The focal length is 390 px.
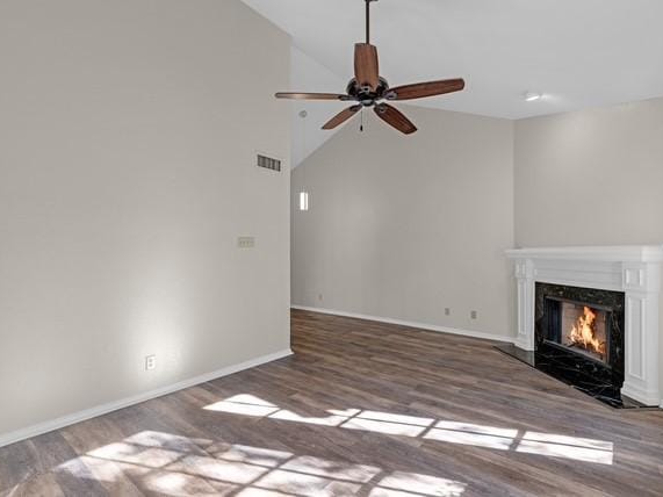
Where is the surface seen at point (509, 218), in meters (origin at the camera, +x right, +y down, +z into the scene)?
(2.38, -0.40, 5.20)

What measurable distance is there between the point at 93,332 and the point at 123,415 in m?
0.69

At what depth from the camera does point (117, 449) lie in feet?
8.52

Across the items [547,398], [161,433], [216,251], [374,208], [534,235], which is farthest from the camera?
[374,208]

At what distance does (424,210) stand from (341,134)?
7.57ft

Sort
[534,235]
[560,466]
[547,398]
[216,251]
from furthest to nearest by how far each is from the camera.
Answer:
[534,235], [216,251], [547,398], [560,466]

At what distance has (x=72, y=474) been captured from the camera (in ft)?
7.64

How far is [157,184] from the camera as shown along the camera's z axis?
353cm

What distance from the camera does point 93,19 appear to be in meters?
3.10

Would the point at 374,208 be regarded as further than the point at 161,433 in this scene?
Yes

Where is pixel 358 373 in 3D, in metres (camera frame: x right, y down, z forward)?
(0.28, 1.29, 4.08)

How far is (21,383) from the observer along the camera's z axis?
109 inches

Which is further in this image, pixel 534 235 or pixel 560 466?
pixel 534 235

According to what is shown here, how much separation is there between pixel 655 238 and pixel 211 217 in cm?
412

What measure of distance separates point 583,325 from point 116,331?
15.0 feet

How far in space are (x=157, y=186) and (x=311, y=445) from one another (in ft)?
8.21

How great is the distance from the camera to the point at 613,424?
2838mm

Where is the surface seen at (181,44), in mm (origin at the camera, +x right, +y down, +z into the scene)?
(-1387, -1892, 3695)

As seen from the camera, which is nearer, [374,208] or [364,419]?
[364,419]

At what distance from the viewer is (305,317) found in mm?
7169

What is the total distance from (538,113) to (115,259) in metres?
4.72

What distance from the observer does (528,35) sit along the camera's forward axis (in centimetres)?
294

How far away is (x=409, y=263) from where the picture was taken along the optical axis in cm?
632
